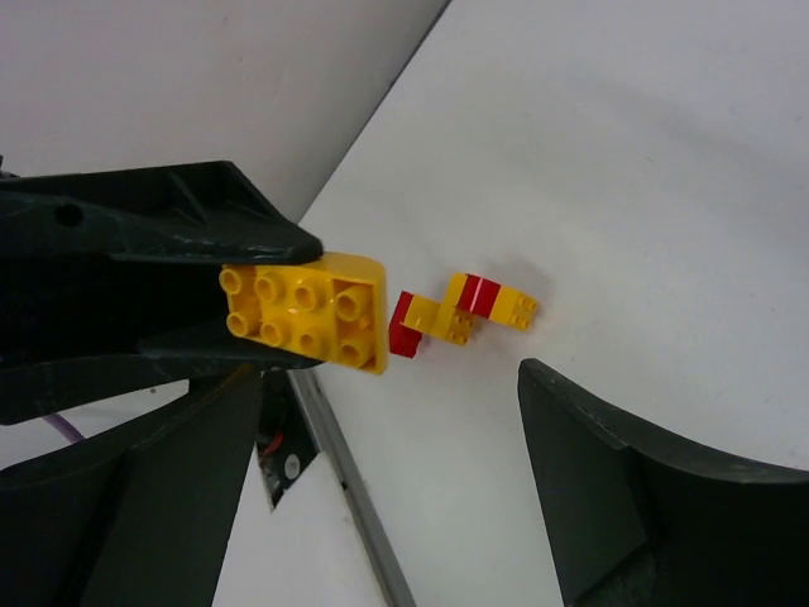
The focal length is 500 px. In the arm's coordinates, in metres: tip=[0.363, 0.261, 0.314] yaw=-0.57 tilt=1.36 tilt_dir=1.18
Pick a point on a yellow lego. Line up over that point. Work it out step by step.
Yellow lego: pixel (321, 309)
Going straight down, the gripper lands at: (668, 459)
Error right in the picture ≈ -0.015 m
Error up in the picture ≈ 0.020 m
Picture right, in the arm's axes = (cos(yaw), sin(yaw)) = (cos(-0.57), sin(-0.57)) = (0.842, -0.540)
Picture up, in the arm's axes = (-sin(yaw), cos(yaw)) = (0.540, 0.842)
Move = error right × picture right + error up × picture up = -0.015 × (0.842, -0.540) + 0.020 × (0.540, 0.842) = (-0.002, 0.025) m
Target = tip + move = (0.363, 0.261) + (-0.002, 0.025) = (0.361, 0.286) m
Distance to move = √((-0.002)² + 0.025²) = 0.025 m
Already lined up (within 0.02 m)? 0.025 ≥ 0.02, so no
